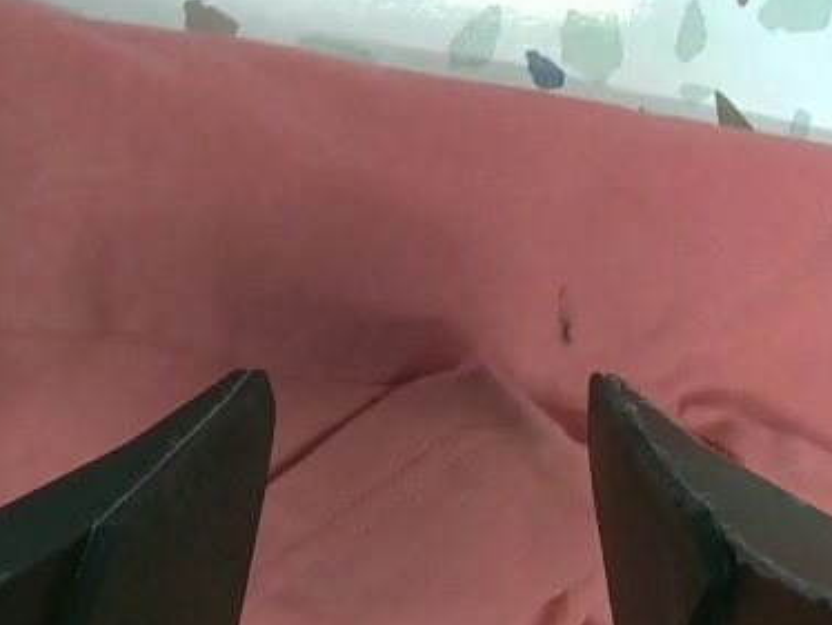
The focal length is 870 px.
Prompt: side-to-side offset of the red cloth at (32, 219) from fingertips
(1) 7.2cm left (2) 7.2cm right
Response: 1

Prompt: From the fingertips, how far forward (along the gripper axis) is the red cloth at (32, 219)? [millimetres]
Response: 28mm

